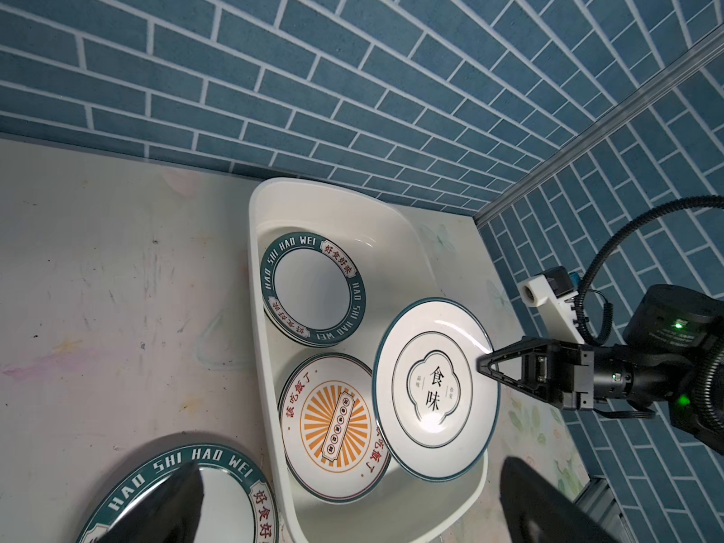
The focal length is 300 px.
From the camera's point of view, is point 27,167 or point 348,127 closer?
point 27,167

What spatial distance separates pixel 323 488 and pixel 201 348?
22.3 centimetres

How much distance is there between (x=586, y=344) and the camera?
33.5 centimetres

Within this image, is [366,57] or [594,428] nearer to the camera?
[366,57]

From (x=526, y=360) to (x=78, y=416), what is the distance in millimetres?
477

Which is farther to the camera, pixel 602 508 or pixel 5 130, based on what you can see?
pixel 602 508

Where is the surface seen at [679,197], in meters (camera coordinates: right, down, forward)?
(0.666, -0.144, 0.684)

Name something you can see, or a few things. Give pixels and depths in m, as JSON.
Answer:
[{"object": "black-ringed plate", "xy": [435, 391], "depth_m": 0.331}, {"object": "green-rimmed plate", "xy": [312, 289], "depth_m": 0.481}, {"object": "white plastic bin", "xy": [258, 339], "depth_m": 0.329}, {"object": "orange sunburst plate", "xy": [333, 426], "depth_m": 0.406}]

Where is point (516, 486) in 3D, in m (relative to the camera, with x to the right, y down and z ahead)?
(0.042, 0.055, 0.081)

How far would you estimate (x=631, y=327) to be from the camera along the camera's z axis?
1.088 ft

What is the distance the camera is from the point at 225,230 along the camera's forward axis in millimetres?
464

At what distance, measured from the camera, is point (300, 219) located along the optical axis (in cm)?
51.8

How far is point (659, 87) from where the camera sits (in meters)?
0.70

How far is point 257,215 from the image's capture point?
17.24 inches

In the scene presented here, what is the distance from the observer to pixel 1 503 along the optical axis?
9.04 inches

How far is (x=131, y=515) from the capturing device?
0.07 meters

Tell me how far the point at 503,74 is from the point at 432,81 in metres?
0.14

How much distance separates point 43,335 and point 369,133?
524 mm
